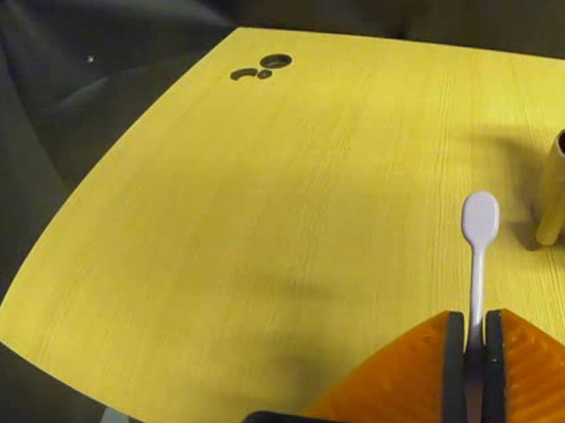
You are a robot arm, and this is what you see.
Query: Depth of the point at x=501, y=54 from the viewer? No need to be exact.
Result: About 63 centimetres.
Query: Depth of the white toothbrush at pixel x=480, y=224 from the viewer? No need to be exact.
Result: About 15 centimetres.
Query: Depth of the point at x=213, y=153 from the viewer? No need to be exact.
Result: About 54 centimetres.
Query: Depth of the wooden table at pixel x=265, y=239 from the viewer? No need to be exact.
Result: About 43 centimetres.
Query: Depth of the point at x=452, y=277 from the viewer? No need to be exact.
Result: About 37 centimetres.
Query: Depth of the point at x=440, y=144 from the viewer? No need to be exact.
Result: About 49 centimetres.
